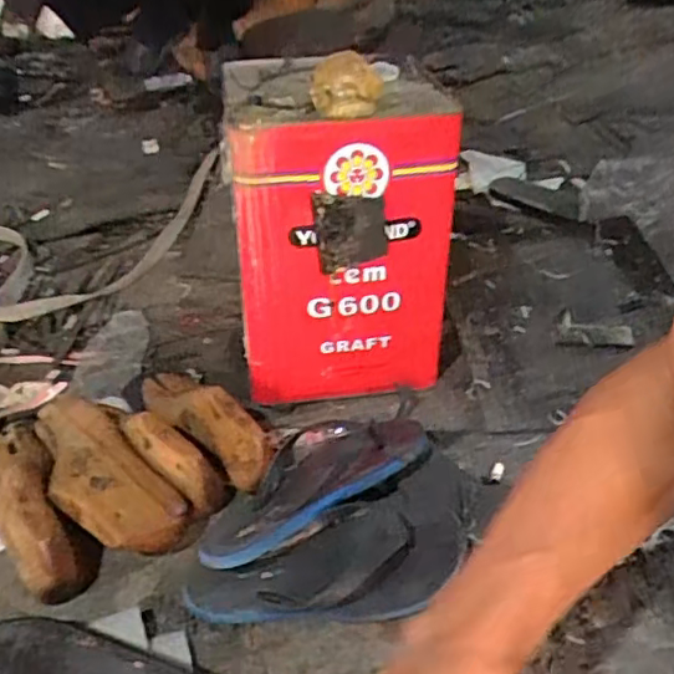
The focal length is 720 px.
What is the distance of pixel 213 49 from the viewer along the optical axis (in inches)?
69.01

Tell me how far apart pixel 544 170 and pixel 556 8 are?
0.813m

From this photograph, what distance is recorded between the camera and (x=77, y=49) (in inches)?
82.06

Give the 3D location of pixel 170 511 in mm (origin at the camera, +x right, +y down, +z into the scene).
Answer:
(-158, 166, 689)

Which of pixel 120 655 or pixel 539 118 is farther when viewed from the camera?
pixel 539 118

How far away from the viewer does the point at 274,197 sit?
71.4 centimetres

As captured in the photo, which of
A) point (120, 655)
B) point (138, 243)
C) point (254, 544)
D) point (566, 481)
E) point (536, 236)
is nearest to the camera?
point (566, 481)

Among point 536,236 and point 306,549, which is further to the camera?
point 536,236

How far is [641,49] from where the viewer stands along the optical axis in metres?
1.643

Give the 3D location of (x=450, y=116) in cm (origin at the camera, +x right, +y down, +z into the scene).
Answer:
(11.0, -21.3, 69.1)

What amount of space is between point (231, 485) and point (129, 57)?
4.708ft

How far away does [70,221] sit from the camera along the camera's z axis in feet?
4.047

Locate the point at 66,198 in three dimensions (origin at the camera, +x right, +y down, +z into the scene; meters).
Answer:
(-0.490, -0.251, 1.299)

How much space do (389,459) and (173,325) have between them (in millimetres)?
437

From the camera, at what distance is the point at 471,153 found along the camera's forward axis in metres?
1.275

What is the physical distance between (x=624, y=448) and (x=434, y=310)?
443 mm

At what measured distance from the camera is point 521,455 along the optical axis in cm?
79.1

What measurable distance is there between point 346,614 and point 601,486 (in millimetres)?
328

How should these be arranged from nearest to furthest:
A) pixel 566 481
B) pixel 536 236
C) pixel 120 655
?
1. pixel 566 481
2. pixel 120 655
3. pixel 536 236

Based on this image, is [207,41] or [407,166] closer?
[407,166]

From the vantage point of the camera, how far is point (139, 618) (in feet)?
2.089

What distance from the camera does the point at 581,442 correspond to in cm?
40.9

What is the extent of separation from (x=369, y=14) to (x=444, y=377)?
0.936 m
